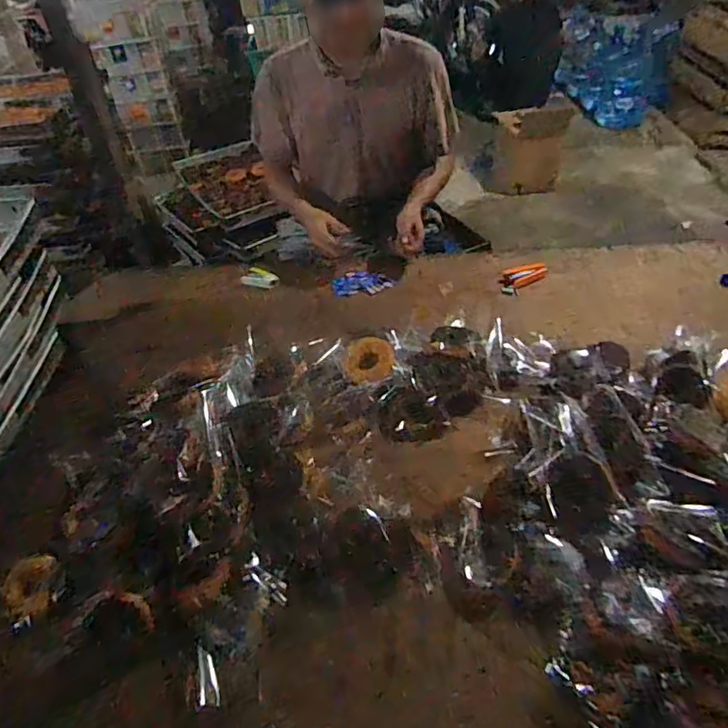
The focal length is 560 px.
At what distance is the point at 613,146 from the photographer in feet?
7.934

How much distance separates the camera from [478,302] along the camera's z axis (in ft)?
3.904

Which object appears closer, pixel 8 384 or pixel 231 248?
pixel 8 384

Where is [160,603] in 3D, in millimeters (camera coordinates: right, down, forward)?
(-263, 302, 728)

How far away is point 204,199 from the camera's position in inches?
74.90

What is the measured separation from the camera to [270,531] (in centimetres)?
78.8

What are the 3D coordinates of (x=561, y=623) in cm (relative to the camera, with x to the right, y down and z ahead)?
(23.5, 30.7, 71.6)

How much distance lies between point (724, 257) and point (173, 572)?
127.0 cm

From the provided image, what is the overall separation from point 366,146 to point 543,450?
0.804 meters

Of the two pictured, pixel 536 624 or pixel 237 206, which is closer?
pixel 536 624

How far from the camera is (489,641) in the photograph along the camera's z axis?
736 millimetres

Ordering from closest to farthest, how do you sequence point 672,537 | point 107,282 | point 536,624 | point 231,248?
point 536,624, point 672,537, point 107,282, point 231,248

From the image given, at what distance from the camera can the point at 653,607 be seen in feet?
2.350

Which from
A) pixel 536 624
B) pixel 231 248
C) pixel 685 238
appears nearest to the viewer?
pixel 536 624

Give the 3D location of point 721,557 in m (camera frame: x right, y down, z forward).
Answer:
(0.462, 0.245, 0.778)

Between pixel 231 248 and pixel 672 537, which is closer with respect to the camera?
pixel 672 537

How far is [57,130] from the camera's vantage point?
6.300ft

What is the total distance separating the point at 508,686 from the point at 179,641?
15.92 inches

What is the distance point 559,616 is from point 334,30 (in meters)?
1.147

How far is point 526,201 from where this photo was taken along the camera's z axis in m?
2.608

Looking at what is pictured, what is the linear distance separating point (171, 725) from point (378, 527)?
1.102ft

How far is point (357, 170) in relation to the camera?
4.318 ft

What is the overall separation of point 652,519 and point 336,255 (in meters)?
0.778
